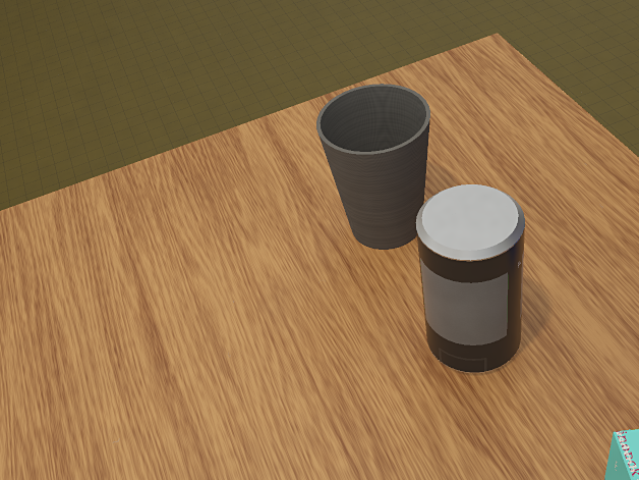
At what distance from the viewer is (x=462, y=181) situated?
706mm

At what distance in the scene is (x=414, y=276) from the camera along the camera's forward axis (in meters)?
0.639

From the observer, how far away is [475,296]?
506 millimetres

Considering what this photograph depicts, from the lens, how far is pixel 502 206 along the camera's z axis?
505 mm

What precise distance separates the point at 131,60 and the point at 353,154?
211.8 centimetres

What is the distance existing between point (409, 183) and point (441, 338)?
124mm

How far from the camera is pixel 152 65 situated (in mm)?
2508

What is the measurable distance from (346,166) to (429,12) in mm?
2007

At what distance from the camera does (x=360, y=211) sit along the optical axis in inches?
24.91

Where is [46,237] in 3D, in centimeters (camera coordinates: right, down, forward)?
(-24.7, -0.2, 73.8)

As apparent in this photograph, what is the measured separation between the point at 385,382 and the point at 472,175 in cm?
22.3

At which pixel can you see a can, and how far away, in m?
(472, 276), 0.494 m

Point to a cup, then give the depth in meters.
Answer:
(384, 175), 0.595 meters

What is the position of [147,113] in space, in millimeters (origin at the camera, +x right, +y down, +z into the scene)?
(-491, -360, 2330)

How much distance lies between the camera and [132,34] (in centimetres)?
266.4

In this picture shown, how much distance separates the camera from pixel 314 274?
65.6 cm
